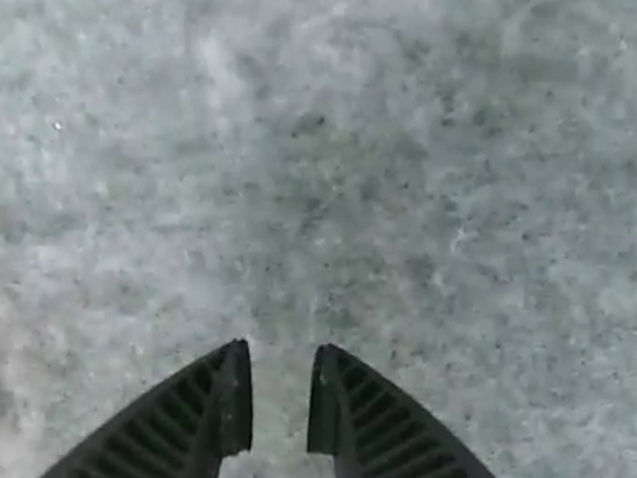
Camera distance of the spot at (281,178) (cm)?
It's roughly 13.4 cm from the lens.

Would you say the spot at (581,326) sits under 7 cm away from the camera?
No

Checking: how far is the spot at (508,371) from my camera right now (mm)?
About 142 mm.

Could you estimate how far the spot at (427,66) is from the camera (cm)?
13.3 cm, roughly.

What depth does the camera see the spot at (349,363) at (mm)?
Maybe 122 mm.

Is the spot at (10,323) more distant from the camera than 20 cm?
No

